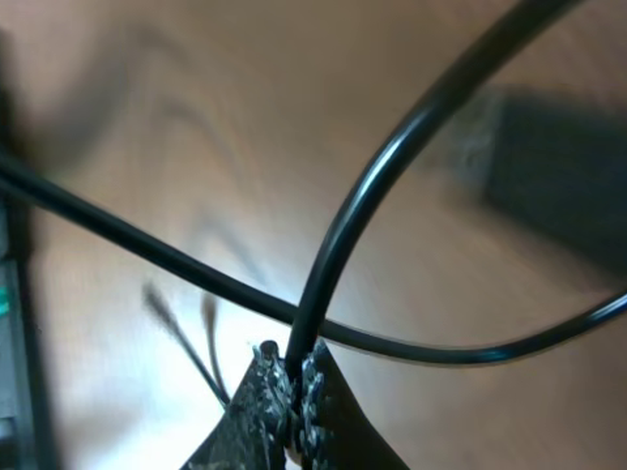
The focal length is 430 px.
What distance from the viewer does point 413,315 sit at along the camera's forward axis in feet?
0.850

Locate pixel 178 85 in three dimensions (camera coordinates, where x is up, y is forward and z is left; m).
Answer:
(0.131, 0.362, 0.119)

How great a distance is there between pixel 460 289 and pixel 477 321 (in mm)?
20

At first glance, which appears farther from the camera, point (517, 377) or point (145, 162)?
point (145, 162)

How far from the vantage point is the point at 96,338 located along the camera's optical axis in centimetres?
31.8

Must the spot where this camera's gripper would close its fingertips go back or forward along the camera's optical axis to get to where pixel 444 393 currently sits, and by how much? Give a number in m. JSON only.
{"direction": "forward", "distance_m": 0.149}

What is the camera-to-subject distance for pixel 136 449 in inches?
11.24

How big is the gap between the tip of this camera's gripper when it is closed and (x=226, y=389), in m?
0.203

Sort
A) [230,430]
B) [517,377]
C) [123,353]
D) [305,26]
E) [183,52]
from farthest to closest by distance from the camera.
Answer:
[183,52] > [305,26] > [123,353] > [517,377] > [230,430]

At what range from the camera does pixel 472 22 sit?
0.983 ft

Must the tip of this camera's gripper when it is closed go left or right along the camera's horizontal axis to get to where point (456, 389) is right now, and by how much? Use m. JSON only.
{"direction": "right", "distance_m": 0.087}

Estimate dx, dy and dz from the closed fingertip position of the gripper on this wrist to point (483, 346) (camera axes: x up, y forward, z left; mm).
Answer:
(-28, 149, -102)

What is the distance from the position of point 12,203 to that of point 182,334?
0.214m

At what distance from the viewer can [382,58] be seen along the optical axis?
0.312m

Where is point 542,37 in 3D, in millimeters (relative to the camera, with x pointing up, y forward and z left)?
(128, 283, -148)

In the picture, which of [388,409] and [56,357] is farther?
[56,357]

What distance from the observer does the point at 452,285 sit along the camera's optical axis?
0.258 m

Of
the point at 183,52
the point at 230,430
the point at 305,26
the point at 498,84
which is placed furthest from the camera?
the point at 183,52

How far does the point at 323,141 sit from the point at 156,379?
0.208m

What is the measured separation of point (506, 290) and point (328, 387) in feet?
0.675

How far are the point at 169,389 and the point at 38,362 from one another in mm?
128

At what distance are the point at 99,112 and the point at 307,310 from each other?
0.378 m

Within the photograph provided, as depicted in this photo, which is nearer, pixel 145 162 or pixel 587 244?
pixel 587 244

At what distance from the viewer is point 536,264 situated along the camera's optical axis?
0.816 ft

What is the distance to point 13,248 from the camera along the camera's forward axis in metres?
0.349

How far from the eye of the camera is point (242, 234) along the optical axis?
12.04 inches

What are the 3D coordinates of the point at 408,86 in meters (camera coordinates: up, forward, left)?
(0.103, 0.300, -0.065)
